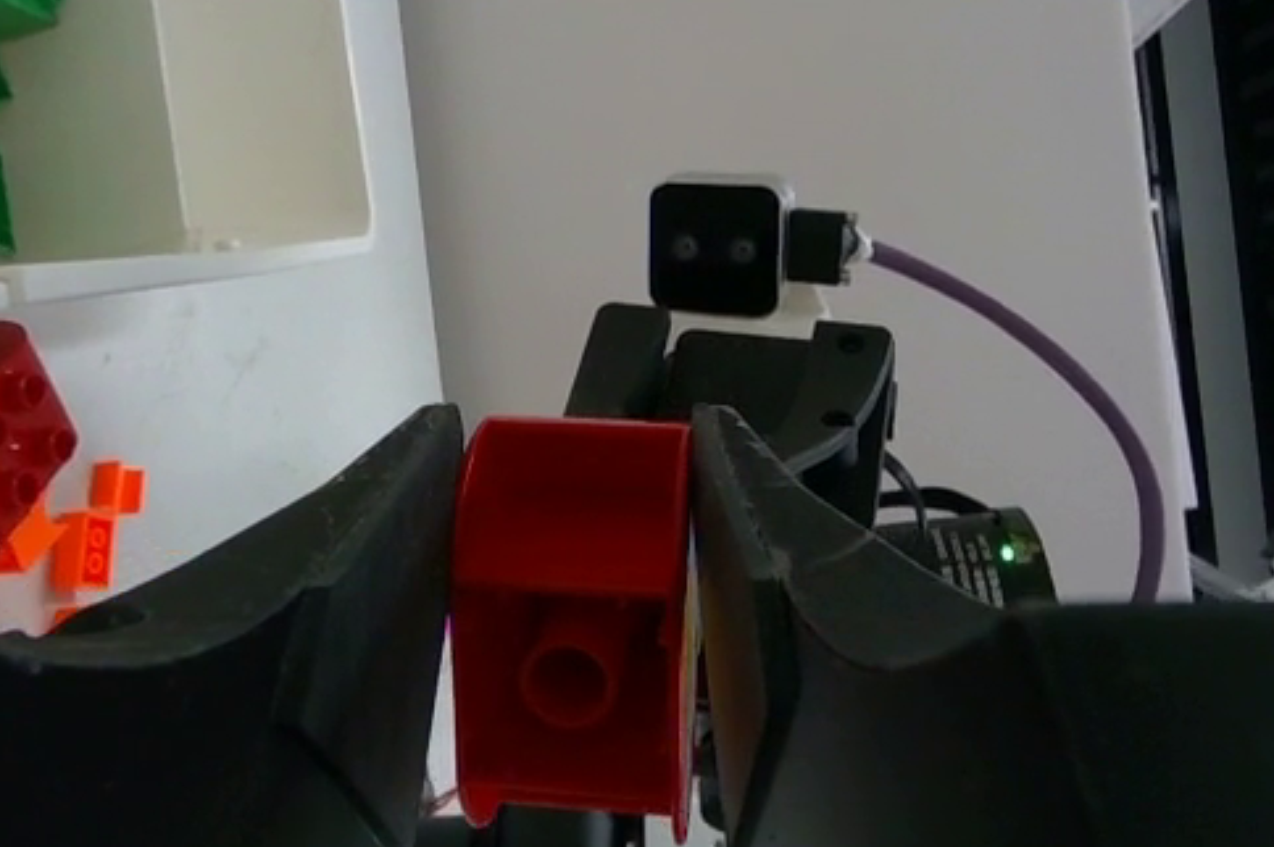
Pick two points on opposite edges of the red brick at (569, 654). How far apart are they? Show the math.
True size ≈ 5.2 cm
Edge pixels: (569, 416), (569, 808)
Apparent size = 808 − 416 = 392 px
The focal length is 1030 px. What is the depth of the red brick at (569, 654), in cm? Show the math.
Distance = focal length × true size / apparent size = 1030 × 5.2 / 392 = 13.7 cm
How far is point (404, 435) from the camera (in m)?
0.13
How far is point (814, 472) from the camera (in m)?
0.25
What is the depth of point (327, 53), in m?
0.37
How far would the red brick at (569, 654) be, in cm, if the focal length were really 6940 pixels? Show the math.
Distance = focal length × true size / apparent size = 6940 × 5.2 / 392 = 92.1 cm
